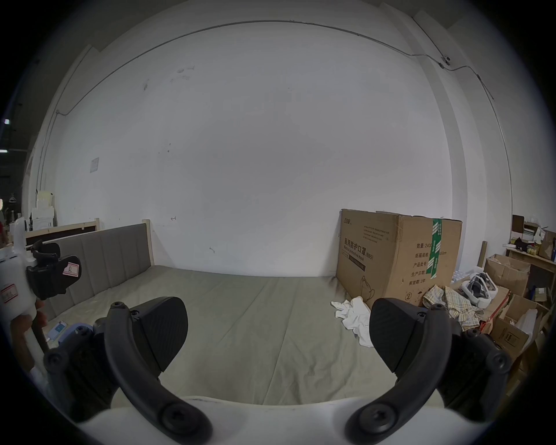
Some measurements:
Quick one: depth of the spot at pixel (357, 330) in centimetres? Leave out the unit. 53.0
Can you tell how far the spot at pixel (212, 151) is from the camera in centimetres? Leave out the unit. 107.8
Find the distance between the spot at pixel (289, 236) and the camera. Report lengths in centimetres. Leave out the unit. 114.4
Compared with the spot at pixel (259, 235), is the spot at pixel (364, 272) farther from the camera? no
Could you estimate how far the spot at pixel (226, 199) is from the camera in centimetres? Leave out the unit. 111.6
